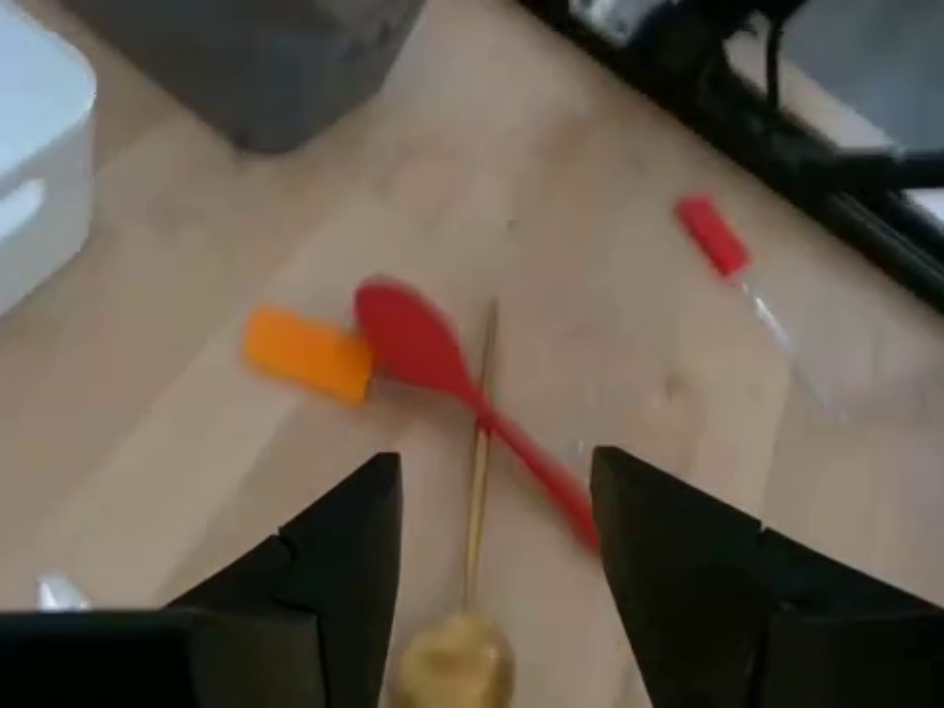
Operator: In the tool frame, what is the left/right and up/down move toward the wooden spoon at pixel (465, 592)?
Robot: 3 mm to the right and 128 mm down
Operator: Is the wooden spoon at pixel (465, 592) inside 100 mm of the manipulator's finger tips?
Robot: no
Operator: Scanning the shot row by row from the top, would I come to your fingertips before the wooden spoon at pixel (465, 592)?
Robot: yes
